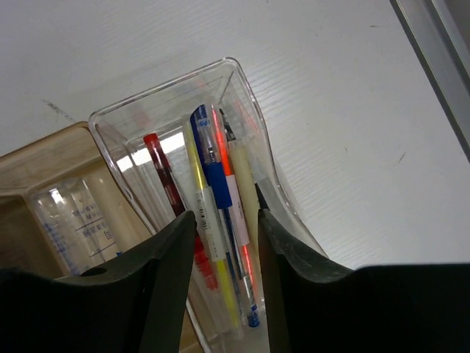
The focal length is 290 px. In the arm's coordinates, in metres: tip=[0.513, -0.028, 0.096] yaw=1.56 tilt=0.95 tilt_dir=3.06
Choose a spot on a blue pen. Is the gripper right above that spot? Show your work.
Blue pen: pixel (214, 184)
Where the gripper would land: (222, 212)
Offset right in the picture: about -0.005 m
Offset up in the picture: about 0.018 m
Picture right, in the arm's axes = (cos(yaw), sin(yaw)) = (cos(1.56), sin(1.56)) = (0.011, 1.000)
Picture up, in the arm's axes = (-sin(yaw), cos(yaw)) = (-1.000, 0.011)
Move = offset right * picture right + offset up * picture up = -0.005 * (0.011, 1.000) + 0.018 * (-1.000, 0.011) = (-0.018, -0.005) m
New position = tip + move = (0.513, -0.028) + (-0.018, -0.005) = (0.495, -0.033) m
Length of the move = sqrt((-0.018)^2 + (-0.005)^2) = 0.019 m
Lined up (within 0.02 m)? 0.019 < 0.02, so yes
